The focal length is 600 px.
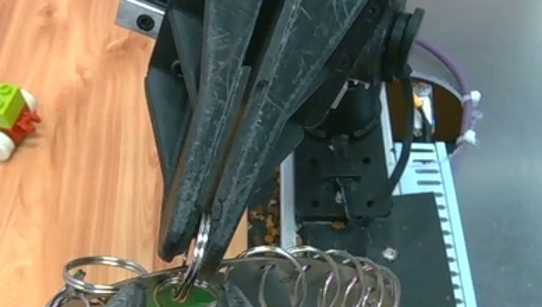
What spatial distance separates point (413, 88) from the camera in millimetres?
529

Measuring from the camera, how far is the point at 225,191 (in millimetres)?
140

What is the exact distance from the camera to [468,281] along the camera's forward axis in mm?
426

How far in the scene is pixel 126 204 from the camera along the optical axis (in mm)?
464

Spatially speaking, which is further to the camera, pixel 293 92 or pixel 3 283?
pixel 3 283

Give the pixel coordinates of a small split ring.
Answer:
(198, 253)

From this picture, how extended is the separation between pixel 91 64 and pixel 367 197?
0.285m

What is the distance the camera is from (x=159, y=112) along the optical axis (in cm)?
18.4

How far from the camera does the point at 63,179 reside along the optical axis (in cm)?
47.8

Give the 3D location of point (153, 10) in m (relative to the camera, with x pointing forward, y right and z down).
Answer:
(0.196, -0.038, -0.045)

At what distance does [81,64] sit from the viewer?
0.562 meters

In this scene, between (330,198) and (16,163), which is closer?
(330,198)

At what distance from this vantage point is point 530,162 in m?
0.491

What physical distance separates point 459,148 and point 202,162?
0.393 metres

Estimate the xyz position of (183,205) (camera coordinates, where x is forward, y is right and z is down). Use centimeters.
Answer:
(13.8, -2.0, 1.2)

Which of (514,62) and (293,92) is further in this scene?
(514,62)

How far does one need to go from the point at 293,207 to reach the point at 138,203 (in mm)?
120

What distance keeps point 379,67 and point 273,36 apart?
272mm
